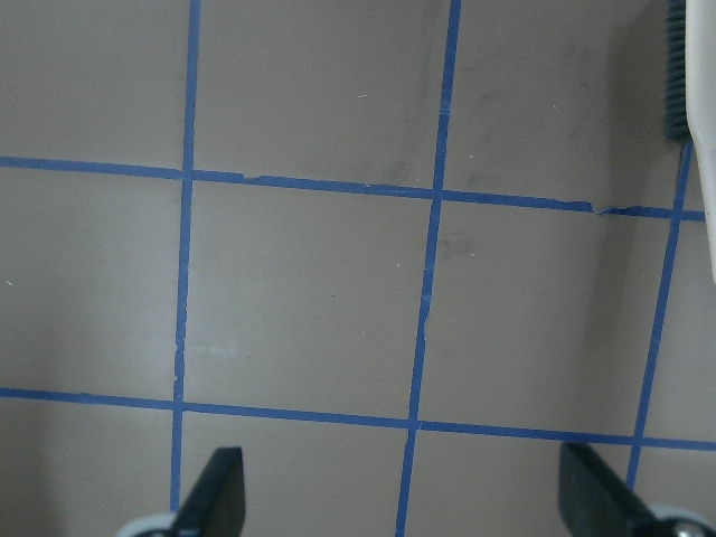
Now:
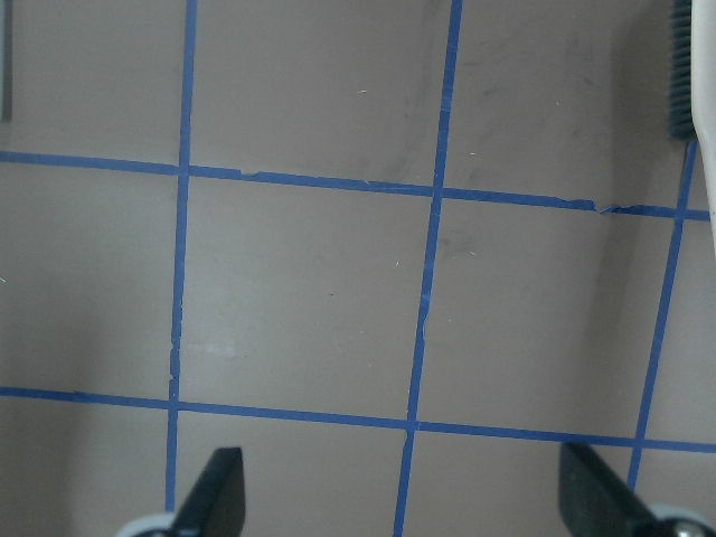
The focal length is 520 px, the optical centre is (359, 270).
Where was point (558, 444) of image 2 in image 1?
[558, 443]
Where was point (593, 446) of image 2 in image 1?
[592, 445]
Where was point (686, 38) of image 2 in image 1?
[681, 42]
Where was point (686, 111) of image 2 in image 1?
[681, 113]
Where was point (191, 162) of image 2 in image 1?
[195, 167]
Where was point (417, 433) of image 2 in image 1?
[419, 432]
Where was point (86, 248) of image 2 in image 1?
[92, 252]
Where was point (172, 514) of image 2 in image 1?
[174, 514]
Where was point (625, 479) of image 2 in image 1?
[625, 478]
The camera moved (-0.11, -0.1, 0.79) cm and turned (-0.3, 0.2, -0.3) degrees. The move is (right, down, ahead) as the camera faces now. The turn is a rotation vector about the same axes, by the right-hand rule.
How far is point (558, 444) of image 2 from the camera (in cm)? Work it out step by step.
Same point in image 1: (558, 443)
Lens distortion: small
With the camera's turn undone = (558, 443) rotated by (0.3, -0.2, 0.3) degrees = (555, 441)
Parallax in x = 555 − 558 = -3 px, too small to triangulate
Estimated depth ≈ 54.0 cm
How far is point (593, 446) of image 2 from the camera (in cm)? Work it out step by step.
Same point in image 1: (592, 445)
Lens distortion: small
With the camera's turn undone = (592, 445) rotated by (0.3, -0.2, 0.3) degrees = (589, 443)
Parallax in x = 589 − 593 = -4 px, too small to triangulate
Estimated depth ≈ 54.0 cm
